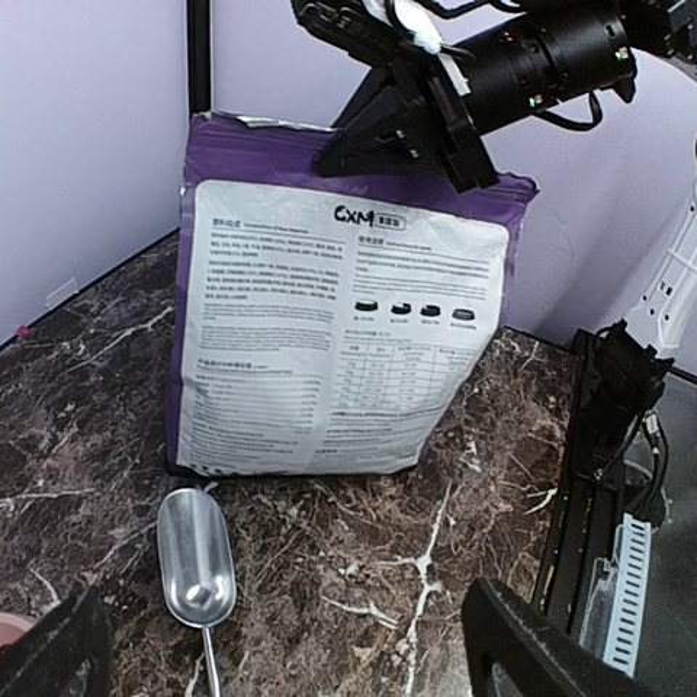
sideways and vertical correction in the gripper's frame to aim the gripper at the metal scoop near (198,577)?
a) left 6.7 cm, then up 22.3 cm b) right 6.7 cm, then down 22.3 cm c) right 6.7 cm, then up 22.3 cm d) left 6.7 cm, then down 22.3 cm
d)
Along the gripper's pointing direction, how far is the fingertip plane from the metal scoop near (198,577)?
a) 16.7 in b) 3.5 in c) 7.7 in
c)
